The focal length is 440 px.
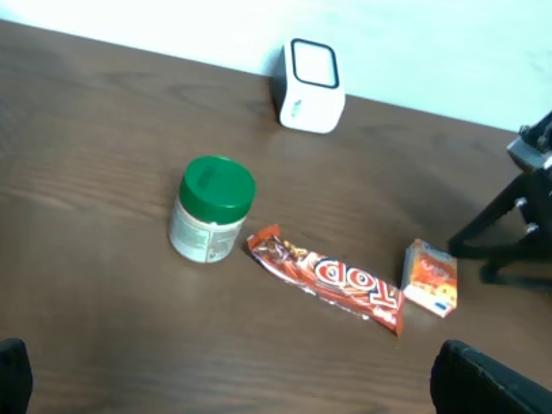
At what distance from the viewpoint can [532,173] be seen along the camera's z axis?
33.7 centimetres

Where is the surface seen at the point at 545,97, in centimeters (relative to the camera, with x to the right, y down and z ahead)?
(46.8, -19.2, 81.9)

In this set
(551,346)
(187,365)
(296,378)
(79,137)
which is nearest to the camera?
(187,365)

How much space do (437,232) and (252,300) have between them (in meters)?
0.29

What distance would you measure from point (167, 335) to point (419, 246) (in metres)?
0.30

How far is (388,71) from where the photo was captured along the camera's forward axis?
0.74 metres

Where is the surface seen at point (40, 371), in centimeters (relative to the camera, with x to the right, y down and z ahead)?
(-17.3, 12.0, 30.4)

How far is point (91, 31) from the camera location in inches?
24.29

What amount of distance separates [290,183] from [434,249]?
17.9cm

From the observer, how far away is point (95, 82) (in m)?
0.55

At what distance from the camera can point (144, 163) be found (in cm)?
48.3

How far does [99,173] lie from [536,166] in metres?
0.40

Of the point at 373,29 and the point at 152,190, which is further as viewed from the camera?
the point at 373,29

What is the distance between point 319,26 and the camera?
2.184 feet

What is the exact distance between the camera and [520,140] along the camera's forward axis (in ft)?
1.27

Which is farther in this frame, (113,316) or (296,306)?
(296,306)

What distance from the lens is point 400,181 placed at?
2.086 ft

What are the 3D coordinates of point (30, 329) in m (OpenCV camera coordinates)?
(-0.190, 0.095, 0.320)

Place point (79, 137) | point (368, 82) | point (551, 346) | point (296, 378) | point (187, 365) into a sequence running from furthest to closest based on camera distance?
1. point (368, 82)
2. point (551, 346)
3. point (79, 137)
4. point (296, 378)
5. point (187, 365)

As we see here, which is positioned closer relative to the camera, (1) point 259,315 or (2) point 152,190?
(1) point 259,315

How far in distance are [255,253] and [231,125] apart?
0.707 feet

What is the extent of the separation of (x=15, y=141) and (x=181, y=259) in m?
0.22

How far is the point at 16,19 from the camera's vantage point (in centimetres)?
58.7
